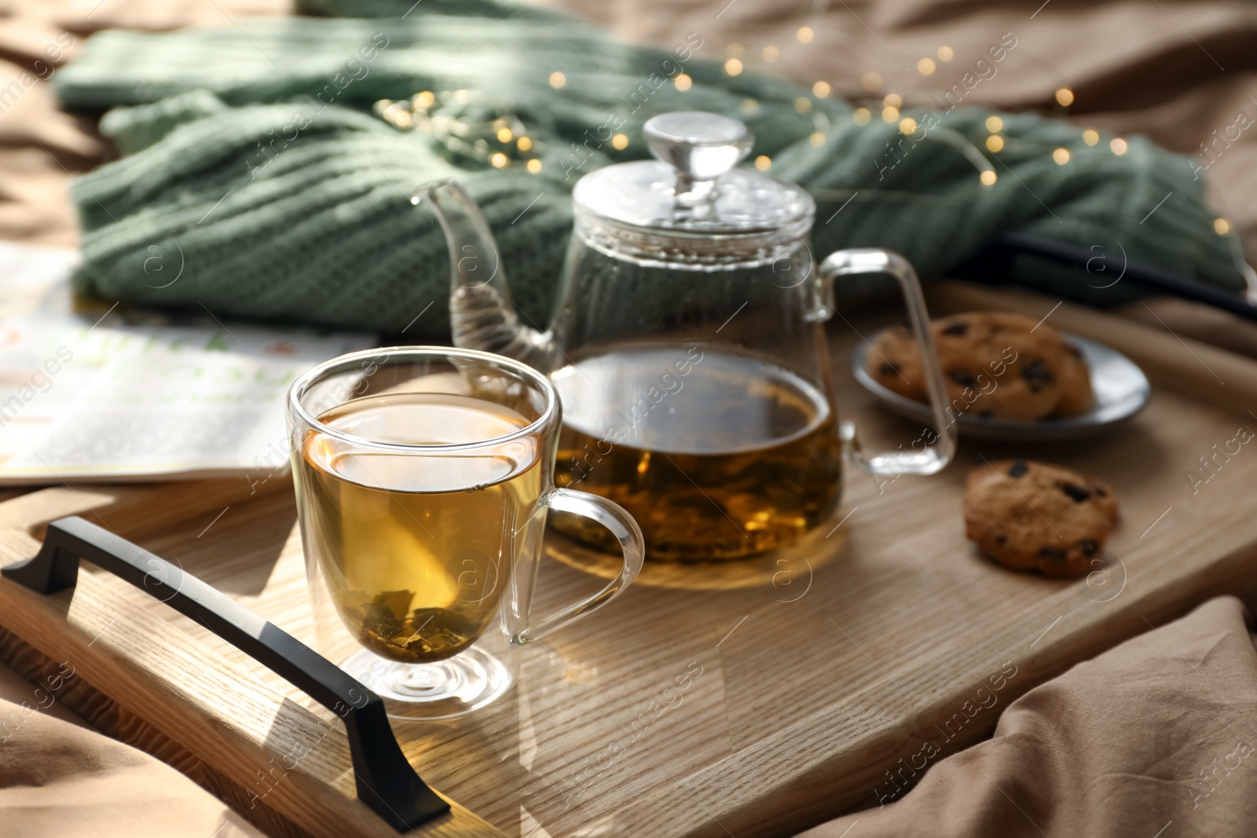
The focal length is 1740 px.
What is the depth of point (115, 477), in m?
0.65
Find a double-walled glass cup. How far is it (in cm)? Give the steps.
Pixel: (434, 521)
Edge pixels: (412, 347), (456, 714)
Span in pixels = √((456 - 412)² + (714 - 347)²) = 370 px
Physical span ≈ 11.5 cm
Distance from the camera = focal length · physical span / span in pixels = 1740 · 11.5 / 370 = 54.1 cm
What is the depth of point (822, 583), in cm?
64.0
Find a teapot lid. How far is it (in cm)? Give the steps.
Pixel: (690, 196)
Edge pixels: (572, 196), (811, 199)
Span in pixels = √((811 - 572)² + (199 - 196)²) = 239 px
Physical span ≈ 8.4 cm
Distance from the camera = focal length · physical span / span in pixels = 1740 · 8.4 / 239 = 61.2 cm
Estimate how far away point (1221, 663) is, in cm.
56.6
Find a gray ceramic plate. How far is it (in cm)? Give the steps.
Pixel: (1105, 412)
Edge pixels: (864, 387), (1150, 395)
Span in pixels = √((1150 - 864)² + (395 - 387)²) = 286 px
Physical span ≈ 12.3 cm
Distance from the camera = focal length · physical span / span in pixels = 1740 · 12.3 / 286 = 74.8 cm
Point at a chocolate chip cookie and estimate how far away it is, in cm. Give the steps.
Pixel: (988, 367)
Edge pixels: (870, 352), (1089, 379)
Span in pixels = √((1089 - 870)² + (379 - 352)²) = 221 px
Physical span ≈ 9.3 cm
Distance from the camera = focal length · physical span / span in pixels = 1740 · 9.3 / 221 = 73.2 cm
